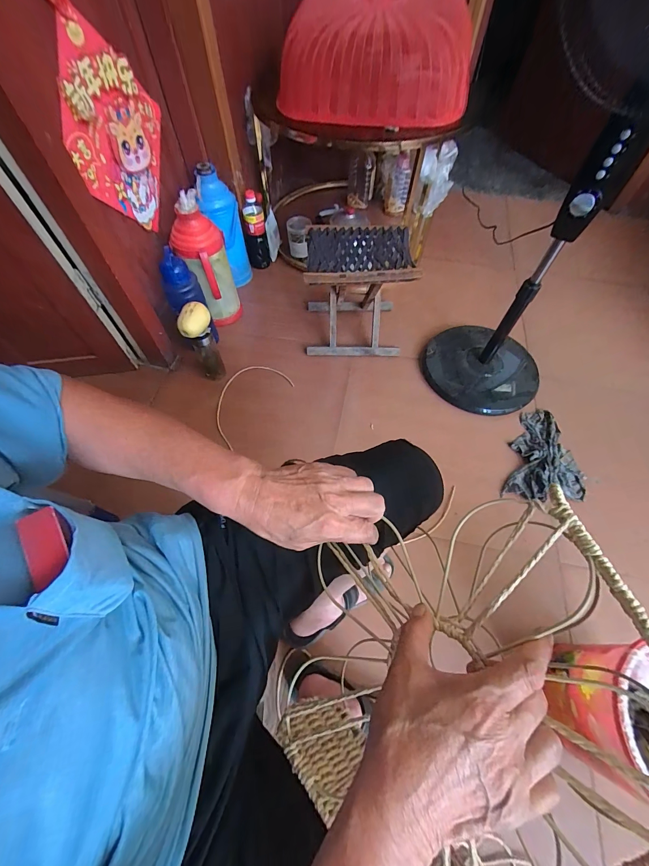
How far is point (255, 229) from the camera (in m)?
1.16
